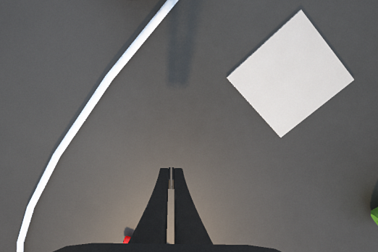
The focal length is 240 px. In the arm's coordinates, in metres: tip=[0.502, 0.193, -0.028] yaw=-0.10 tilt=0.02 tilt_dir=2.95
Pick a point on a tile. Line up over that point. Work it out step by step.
Tile: pixel (290, 75)
Where the gripper would land: (172, 149)
Offset right in the image ≈ 0.081 m
Offset up in the image ≈ 0.057 m
Image right, in the arm's axes = (cos(yaw), sin(yaw)) = (cos(-0.10), sin(-0.10)) = (0.995, -0.100)
Image up, in the arm's axes = (-sin(yaw), cos(yaw)) = (0.100, 0.995)
Move = offset right × image right + offset up × image up = 0.081 × (0.995, -0.100) + 0.057 × (0.100, 0.995) = (0.086, 0.049) m
Goal = tip + move = (0.502, 0.193) + (0.086, 0.049) = (0.588, 0.242) m
Length of the move = √(0.086² + 0.049²) = 0.099 m
Lined up to begin with (within 0.02 m)? 0.099 ≥ 0.02, so no
